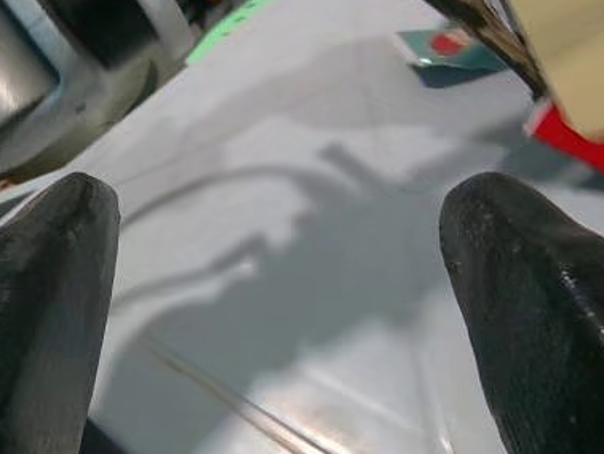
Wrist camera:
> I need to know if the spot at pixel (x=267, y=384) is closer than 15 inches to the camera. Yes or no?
yes
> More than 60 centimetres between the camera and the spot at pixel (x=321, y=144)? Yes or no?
no
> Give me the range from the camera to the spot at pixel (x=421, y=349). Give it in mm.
about 206 millimetres
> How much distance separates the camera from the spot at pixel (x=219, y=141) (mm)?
about 362 millimetres
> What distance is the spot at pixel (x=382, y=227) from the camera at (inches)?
about 9.9 inches
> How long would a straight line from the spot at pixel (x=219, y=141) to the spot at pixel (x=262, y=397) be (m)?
about 0.180 metres
